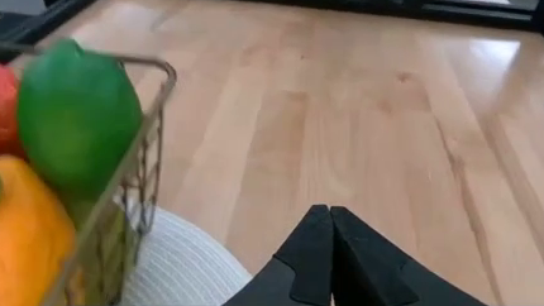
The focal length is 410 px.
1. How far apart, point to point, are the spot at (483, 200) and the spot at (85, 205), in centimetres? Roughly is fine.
31 centimetres
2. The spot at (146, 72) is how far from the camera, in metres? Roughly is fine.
0.48 metres
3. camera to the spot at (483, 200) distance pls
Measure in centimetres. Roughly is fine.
34 centimetres
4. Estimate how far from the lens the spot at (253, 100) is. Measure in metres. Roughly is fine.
0.45 metres
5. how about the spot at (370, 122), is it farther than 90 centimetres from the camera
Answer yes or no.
no
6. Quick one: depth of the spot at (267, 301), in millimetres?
60 millimetres
